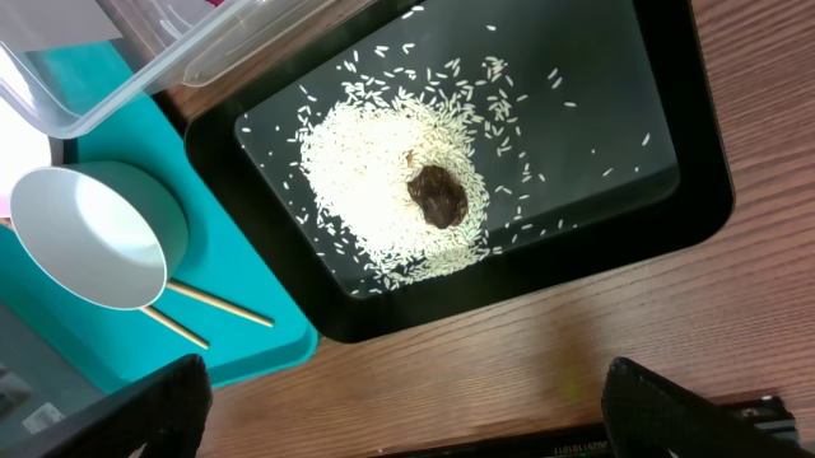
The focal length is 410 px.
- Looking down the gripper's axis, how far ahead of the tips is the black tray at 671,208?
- roughly 0.158 metres
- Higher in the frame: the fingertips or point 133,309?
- point 133,309
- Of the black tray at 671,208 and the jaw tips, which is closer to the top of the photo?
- the black tray at 671,208
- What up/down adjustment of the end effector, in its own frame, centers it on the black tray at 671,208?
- down by 0.020 metres
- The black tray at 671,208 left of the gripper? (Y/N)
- N
